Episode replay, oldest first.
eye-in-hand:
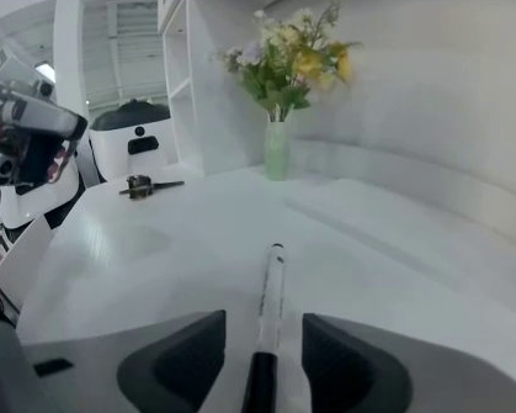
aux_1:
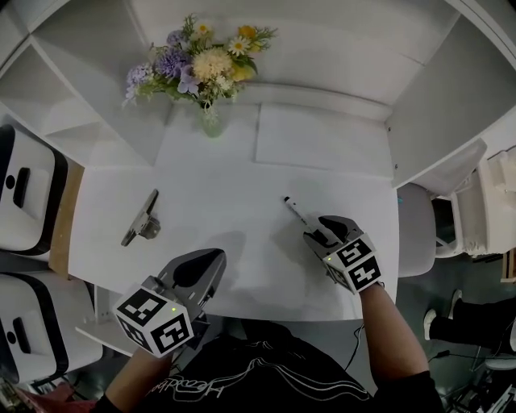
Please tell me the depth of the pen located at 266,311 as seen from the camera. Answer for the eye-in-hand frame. The estimated depth of the pen located at 266,311 from the camera is 13.1 cm.
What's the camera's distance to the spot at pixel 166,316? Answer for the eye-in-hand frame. The spot at pixel 166,316 lies at roughly 13.0 cm from the camera.
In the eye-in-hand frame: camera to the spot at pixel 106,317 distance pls The depth of the spot at pixel 106,317 is 12.5 cm.
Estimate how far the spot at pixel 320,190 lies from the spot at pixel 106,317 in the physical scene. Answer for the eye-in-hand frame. In the real scene, the spot at pixel 106,317 and the spot at pixel 320,190 are separated by 34.3 cm, point to point.
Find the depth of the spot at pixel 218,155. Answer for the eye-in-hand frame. The estimated depth of the spot at pixel 218,155 from the camera is 50.3 cm.
